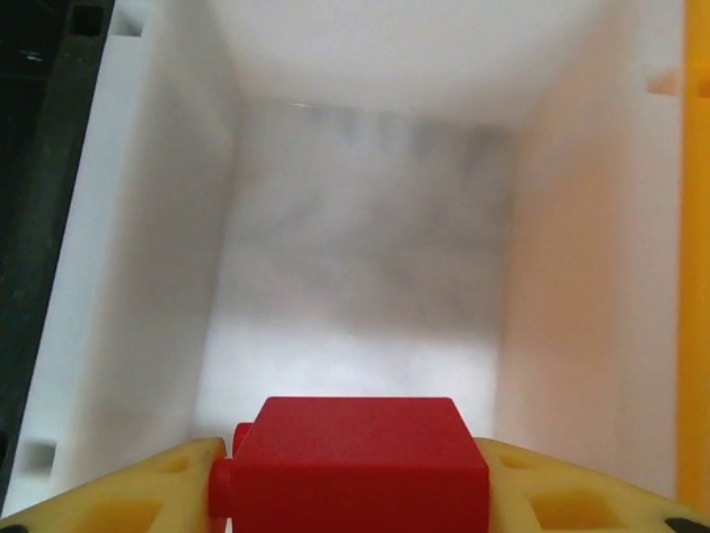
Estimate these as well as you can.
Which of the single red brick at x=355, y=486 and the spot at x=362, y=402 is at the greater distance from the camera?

The spot at x=362, y=402.

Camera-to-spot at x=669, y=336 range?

Approximately 9.6 centimetres.

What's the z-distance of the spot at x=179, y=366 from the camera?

Approximately 15.0 centimetres.

